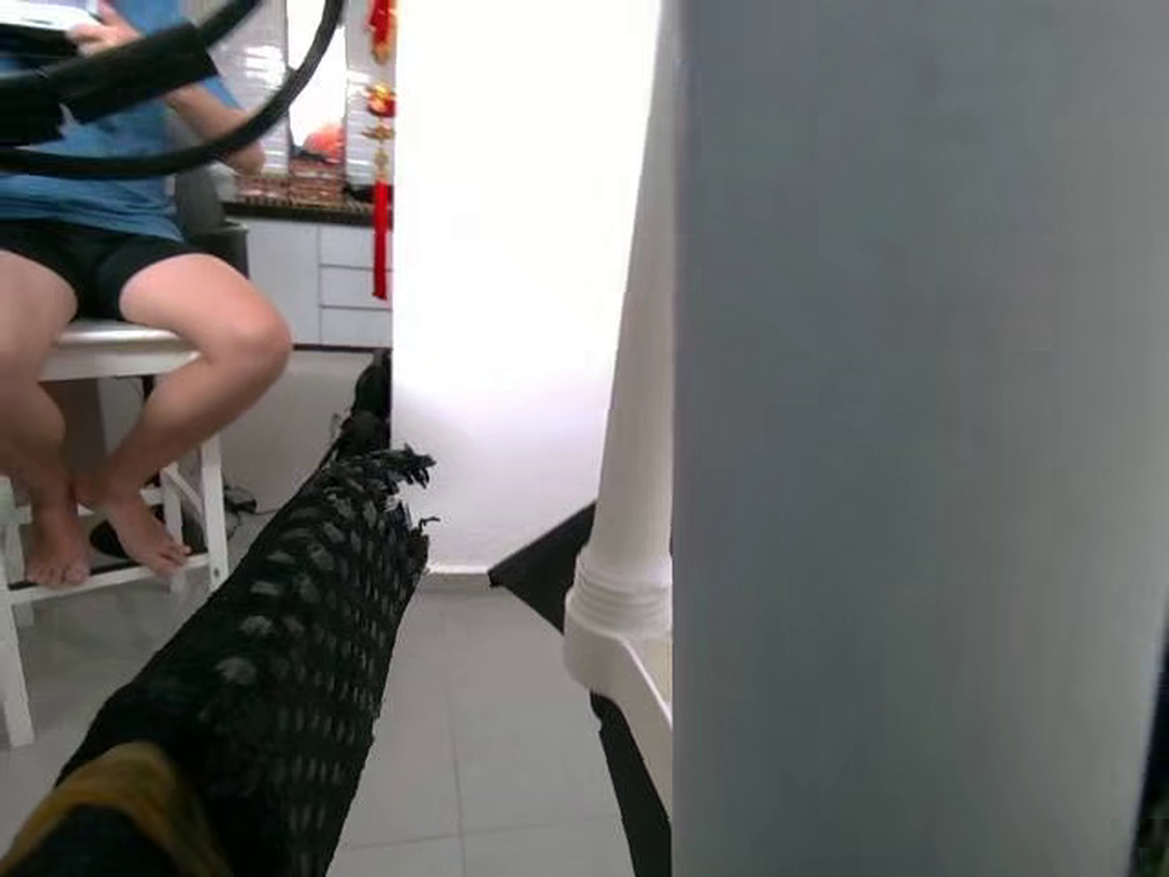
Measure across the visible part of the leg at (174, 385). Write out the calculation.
Actual size ~ 45.9 cm
Edges: (107, 516), (233, 271)
Size in the image = sqrt((233 - 107)**2 + (516 - 271)**2) = 276 px
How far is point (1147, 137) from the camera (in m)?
0.038
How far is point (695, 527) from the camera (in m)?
0.054
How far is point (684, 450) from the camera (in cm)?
5.4
